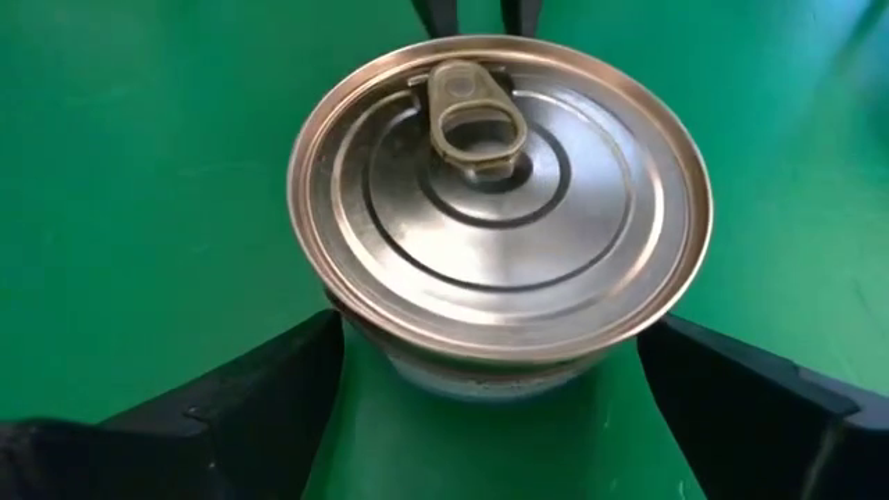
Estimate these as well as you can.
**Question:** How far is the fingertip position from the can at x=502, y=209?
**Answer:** 32 millimeters.

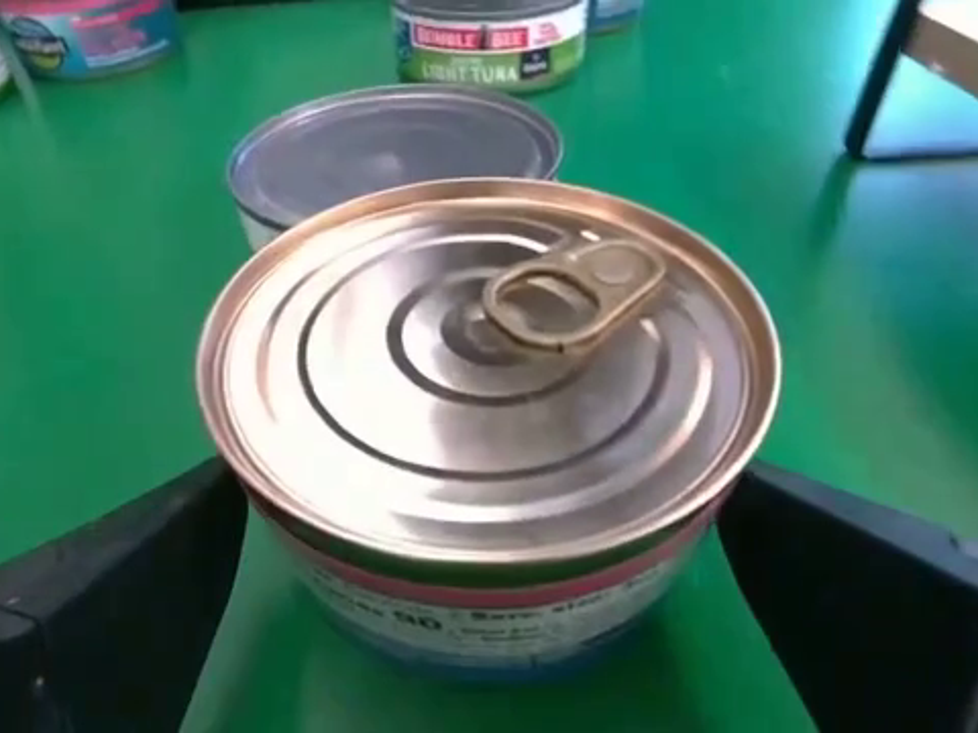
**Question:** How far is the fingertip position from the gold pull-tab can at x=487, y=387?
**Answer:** 26 millimeters.

